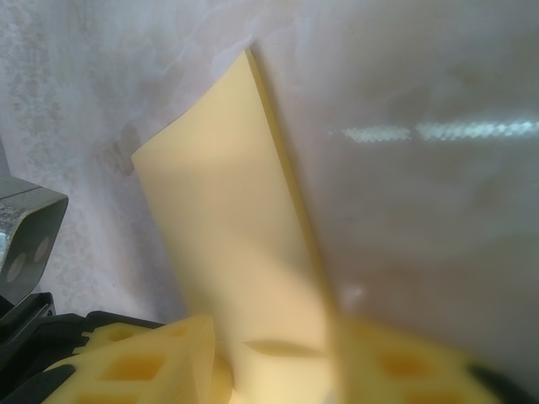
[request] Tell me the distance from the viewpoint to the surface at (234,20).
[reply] 0.101 meters
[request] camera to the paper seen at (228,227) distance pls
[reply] 0.127 meters
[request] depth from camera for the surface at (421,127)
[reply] 0.069 meters
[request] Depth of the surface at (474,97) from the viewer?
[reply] 0.061 meters
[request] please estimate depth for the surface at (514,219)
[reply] 0.061 meters
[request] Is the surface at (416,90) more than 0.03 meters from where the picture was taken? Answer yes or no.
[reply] yes
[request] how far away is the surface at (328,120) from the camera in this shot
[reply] 0.085 meters
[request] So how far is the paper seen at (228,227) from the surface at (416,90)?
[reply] 0.082 meters
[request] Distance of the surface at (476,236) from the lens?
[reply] 0.066 meters
